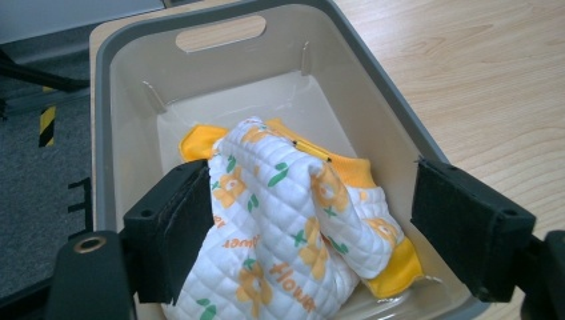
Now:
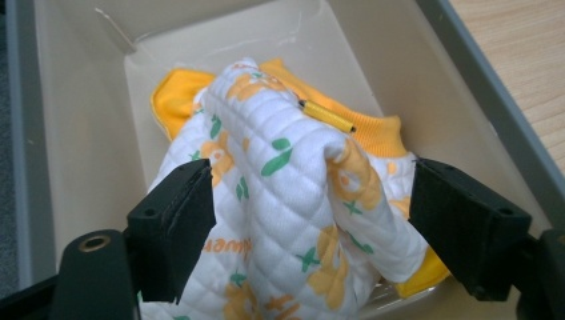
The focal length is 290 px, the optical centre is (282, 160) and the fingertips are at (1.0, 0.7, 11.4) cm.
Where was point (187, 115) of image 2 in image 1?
[207, 157]
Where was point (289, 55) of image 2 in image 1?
[286, 116]
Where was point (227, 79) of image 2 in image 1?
[241, 130]
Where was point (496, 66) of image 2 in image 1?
[444, 124]
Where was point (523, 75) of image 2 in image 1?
[465, 132]
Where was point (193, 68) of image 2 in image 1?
[211, 124]
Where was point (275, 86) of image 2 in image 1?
[276, 134]
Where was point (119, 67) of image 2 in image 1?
[153, 123]
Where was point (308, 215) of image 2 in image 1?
[299, 208]
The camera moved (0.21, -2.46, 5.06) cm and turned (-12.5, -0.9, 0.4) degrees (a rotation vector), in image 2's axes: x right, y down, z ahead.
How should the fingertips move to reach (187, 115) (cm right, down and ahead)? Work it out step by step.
In image 1: (207, 157)
Lens distortion: small
With the camera's turn undone = (207, 157) rotated by (12.5, 0.9, -0.4) degrees = (210, 93)
Shift in x = 210 - 187 = 23 px
Pixels from centre = 210 - 282 = -72 px
Depth = (focal length * move right - pixels from centre * move ahead) / shift = (290 * 0.21 - (-72) * 5.06) / 23 = (60.9 - (-364.32)) / 23 = 425.22 / 23 = 18.5 cm
Right of the camera = (x - centre x) * depth / focal length = (187 - 282) * 18.5 / 290 = -6.1 cm
Down from the camera = (y - centre y) * depth / focal length = (115 - 160) * 18.5 / 290 = -2.9 cm
From the fingertips = (right, down, depth) - fingertips = (-6.1, -2.9, 18.5) - (1.0, 0.7, 11.4) = (-7.1, -3.6, 7.1) cm
Would the fingertips close on that exact spot? no
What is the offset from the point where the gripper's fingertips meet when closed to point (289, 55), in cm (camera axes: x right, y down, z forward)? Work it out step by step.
In image 1: (286, 116)
Lens distortion: small
With the camera's turn undone = (286, 116) rotated by (12.5, 0.9, -0.4) degrees = (290, 48)
Shift in y = 48 - 55 = -7 px, too small to triangulate
Estimated depth: about 22.7 cm
Right of the camera = (x - centre x) * depth / focal length = (289 - 282) * 22.7 / 290 = 0.5 cm
Down from the camera = (y - centre y) * depth / focal length = (55 - 160) * 22.7 / 290 = -8.2 cm
From the fingertips = (right, down, depth) - fingertips = (0.5, -8.2, 22.7) - (1.0, 0.7, 11.4) = (-0.5, -8.9, 11.3) cm
Would the fingertips close on that exact spot? no
